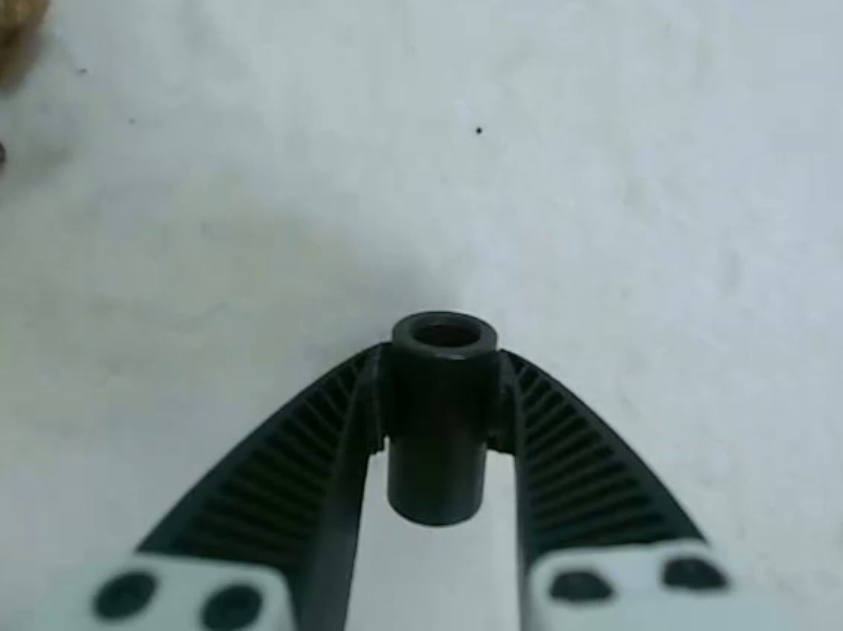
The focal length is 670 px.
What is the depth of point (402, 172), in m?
0.13
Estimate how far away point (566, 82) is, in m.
0.13
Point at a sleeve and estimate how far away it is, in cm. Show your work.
Pixel: (443, 428)
Edges: (451, 312), (451, 525)
Apparent size = 525 - 312 = 213 px
Actual size: about 4.0 cm
Distance = focal length * actual size / apparent size = 670 * 4.0 / 213 = 12.6 cm
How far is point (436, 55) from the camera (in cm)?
12.6
